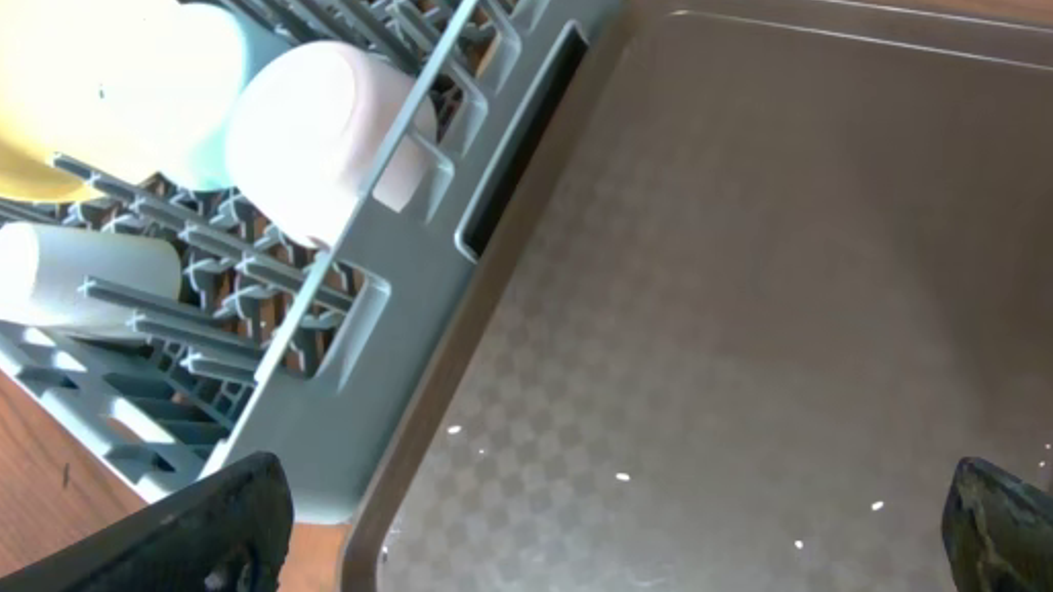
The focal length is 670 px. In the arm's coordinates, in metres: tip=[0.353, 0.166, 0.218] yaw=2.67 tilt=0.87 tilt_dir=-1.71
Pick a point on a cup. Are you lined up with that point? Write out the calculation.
Cup: at (37, 257)
Spot straight below the gripper: (791, 529)
Offset right in the picture ≈ -0.393 m
Offset up in the picture ≈ 0.142 m
Picture right, in the arm's axes = (cos(yaw), sin(yaw)) = (cos(2.67), sin(2.67)) = (-0.891, 0.454)
Picture up, in the arm's axes = (-sin(yaw), cos(yaw)) = (-0.454, -0.891)
Move = offset right * picture right + offset up * picture up = -0.393 * (-0.891, 0.454) + 0.142 * (-0.454, -0.891) = (0.286, -0.305) m
Target = tip + move = (0.353, 0.166) + (0.286, -0.305) = (0.639, -0.139) m
Distance to move = sqrt(0.286^2 + (-0.305)^2) = 0.418 m
Lined up (within 0.02 m)? 0.418 >= 0.02, so no
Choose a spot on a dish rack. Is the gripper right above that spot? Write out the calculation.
Dish rack: at (271, 365)
Spot straight below the gripper: (791, 529)
Offset right in the picture ≈ -0.206 m
Offset up in the picture ≈ 0.065 m
Picture right, in the arm's axes = (cos(yaw), sin(yaw)) = (cos(2.67), sin(2.67)) = (-0.891, 0.454)
Picture up, in the arm's axes = (-sin(yaw), cos(yaw)) = (-0.454, -0.891)
Move = offset right * picture right + offset up * picture up = -0.206 * (-0.891, 0.454) + 0.065 * (-0.454, -0.891) = (0.154, -0.151) m
Target = tip + move = (0.353, 0.166) + (0.154, -0.151) = (0.507, 0.015) m
Distance to move = sqrt(0.154^2 + (-0.151)^2) = 0.216 m
Lined up (within 0.02 m)? 0.216 >= 0.02, so no
